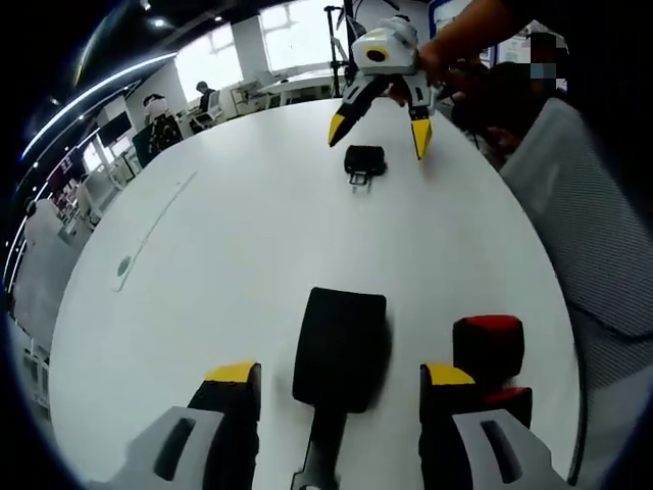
Operator: camera to the surface at (308, 407) longer than camera to the surface at (309, 280)?
Robot: No.
Operator: Which sits closer to the camera, the surface at (177, 397) or the surface at (220, 162), in this frame?
Robot: surface at (177, 397)
Operator: What is the depth value of the surface at (317, 115), in millimetres? Number only.
Robot: 445
Operator: In this image, which is closer: the surface at (390, 380) or the surface at (205, 112)?
Robot: surface at (390, 380)
Operator: I'd like to know the distance between the surface at (309, 280) and the surface at (317, 115). Use millimetres. Number only.
Robot: 461
